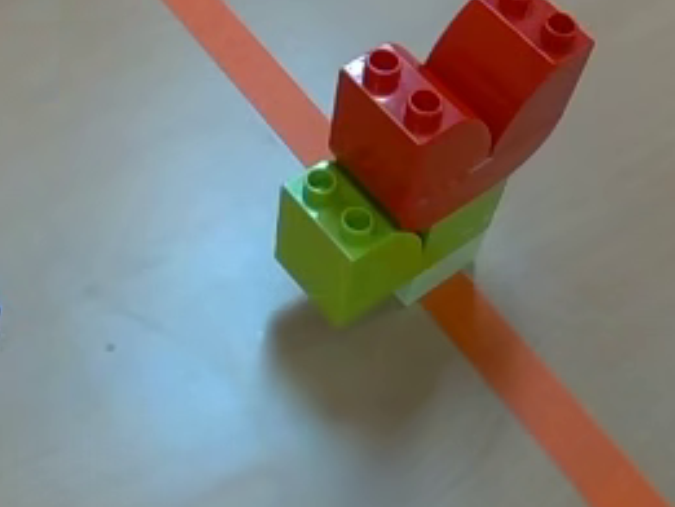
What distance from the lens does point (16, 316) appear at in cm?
30.9

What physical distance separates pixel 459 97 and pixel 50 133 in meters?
0.15

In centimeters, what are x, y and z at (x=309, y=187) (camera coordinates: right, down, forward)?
(-0.8, -1.8, 27.2)

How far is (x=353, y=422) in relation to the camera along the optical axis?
30.3 centimetres

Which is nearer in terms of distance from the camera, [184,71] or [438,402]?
[438,402]

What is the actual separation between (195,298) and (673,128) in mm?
187

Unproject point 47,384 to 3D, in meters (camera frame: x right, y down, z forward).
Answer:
(-0.086, 0.039, 0.299)

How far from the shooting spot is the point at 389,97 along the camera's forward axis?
0.24 m

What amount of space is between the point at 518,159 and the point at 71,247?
143mm

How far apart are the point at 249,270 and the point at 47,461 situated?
0.09m

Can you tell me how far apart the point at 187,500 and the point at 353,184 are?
100 millimetres

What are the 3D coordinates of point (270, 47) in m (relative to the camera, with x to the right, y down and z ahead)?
(-0.025, -0.076, 0.373)

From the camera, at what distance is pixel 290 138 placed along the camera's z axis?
1.159ft

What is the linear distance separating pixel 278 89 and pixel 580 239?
11.8cm

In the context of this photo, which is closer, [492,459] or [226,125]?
[492,459]

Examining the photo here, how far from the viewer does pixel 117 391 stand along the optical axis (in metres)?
0.30

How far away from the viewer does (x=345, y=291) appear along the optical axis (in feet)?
0.92

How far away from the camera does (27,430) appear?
29.1 cm

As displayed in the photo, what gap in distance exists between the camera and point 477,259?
33.7 centimetres

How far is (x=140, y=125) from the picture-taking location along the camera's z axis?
0.35 m

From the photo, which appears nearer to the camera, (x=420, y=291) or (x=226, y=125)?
(x=420, y=291)
